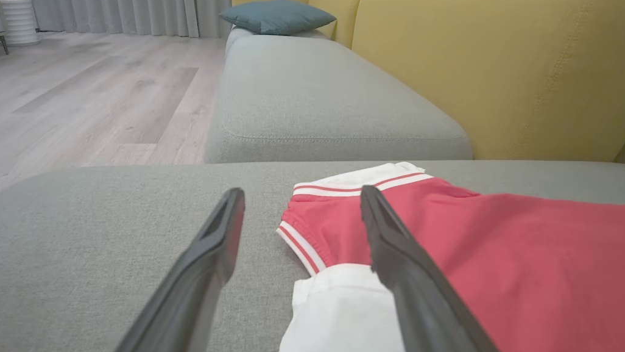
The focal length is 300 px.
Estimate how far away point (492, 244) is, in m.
0.262
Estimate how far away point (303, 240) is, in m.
0.242
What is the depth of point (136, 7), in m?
3.086
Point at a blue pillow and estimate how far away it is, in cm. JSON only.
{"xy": [277, 17], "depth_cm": 149.5}
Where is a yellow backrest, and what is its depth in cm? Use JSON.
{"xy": [534, 46], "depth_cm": 53.8}
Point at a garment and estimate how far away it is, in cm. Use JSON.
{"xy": [566, 271], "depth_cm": 23.8}
